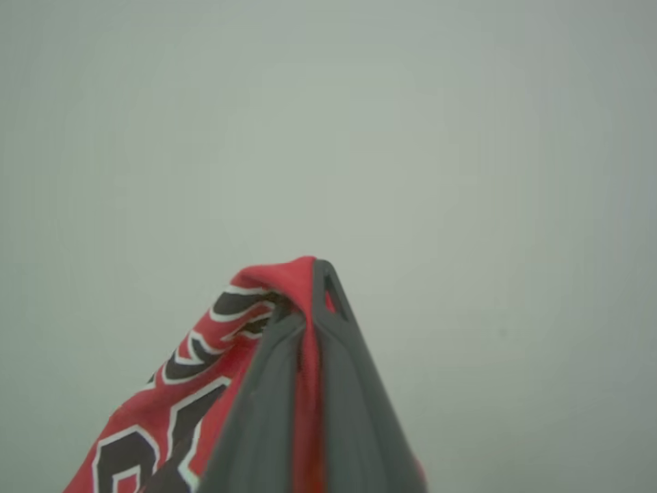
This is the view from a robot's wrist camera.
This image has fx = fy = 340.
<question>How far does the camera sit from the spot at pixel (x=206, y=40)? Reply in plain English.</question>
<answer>The depth is 42.1 centimetres.</answer>
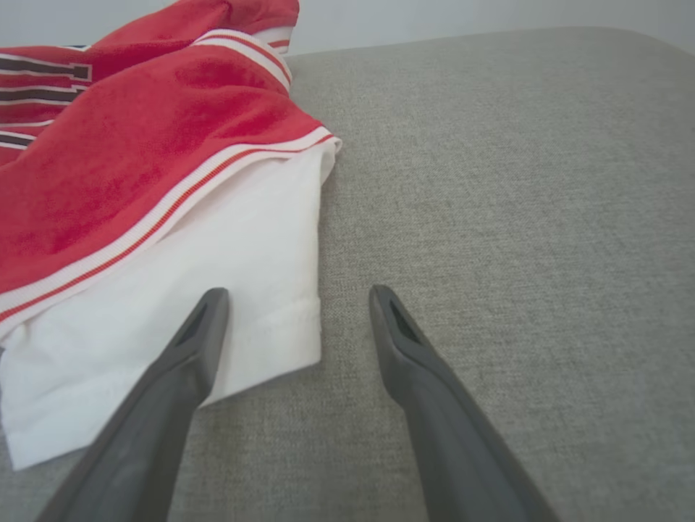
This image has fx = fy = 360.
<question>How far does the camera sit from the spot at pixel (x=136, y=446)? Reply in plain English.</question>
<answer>The depth is 5.8 centimetres.</answer>
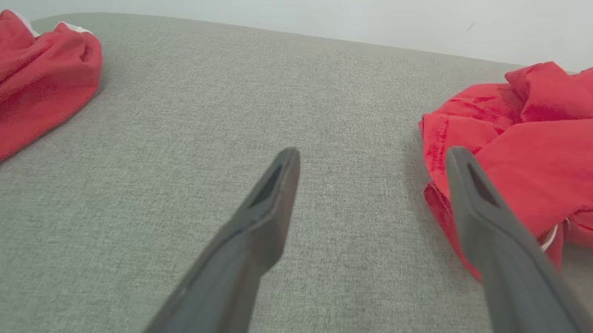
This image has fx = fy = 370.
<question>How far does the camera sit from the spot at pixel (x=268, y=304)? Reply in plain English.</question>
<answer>The depth is 18.3 centimetres.</answer>
